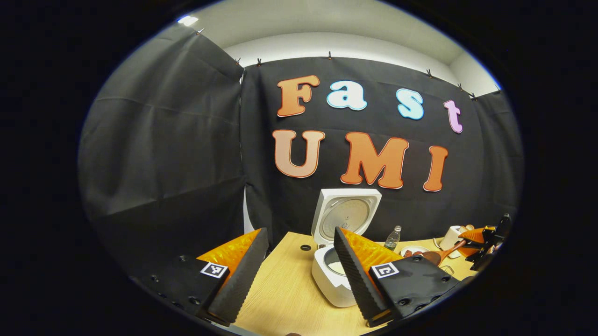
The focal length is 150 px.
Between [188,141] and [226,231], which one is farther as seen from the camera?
[226,231]

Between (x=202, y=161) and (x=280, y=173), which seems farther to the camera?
(x=280, y=173)

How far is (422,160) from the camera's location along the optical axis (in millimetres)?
648

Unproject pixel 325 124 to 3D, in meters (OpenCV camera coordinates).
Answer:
(0.146, -0.292, 0.803)

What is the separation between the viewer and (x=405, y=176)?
2.264 ft

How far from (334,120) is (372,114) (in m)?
0.230

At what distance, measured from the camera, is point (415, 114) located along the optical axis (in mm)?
631

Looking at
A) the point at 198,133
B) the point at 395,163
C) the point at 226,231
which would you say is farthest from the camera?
the point at 226,231

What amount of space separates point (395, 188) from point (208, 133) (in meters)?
1.100

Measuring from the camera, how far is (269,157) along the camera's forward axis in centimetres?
98.1

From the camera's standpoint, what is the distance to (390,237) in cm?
51.1

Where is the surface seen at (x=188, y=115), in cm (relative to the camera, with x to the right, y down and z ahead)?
(-54.4, -30.6, 53.7)

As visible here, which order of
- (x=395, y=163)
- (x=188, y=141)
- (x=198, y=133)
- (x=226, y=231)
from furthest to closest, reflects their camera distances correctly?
(x=226, y=231), (x=395, y=163), (x=198, y=133), (x=188, y=141)

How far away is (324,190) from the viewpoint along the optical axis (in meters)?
0.439

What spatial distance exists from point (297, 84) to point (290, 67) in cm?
19.7

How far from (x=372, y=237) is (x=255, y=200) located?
847 mm

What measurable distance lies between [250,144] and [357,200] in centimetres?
81.1

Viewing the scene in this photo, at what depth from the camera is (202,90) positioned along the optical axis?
591mm

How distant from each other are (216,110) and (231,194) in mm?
610

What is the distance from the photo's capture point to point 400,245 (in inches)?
24.98

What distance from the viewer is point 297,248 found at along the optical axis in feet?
2.243

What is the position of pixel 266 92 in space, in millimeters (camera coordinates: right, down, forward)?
(-236, -616, 902)
